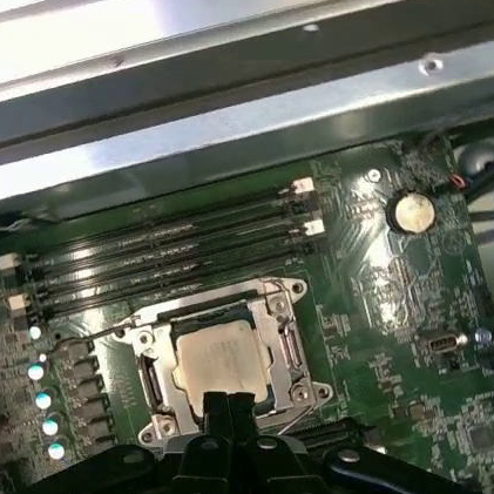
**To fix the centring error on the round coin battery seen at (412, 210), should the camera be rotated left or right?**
right

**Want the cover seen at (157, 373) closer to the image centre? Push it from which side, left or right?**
left

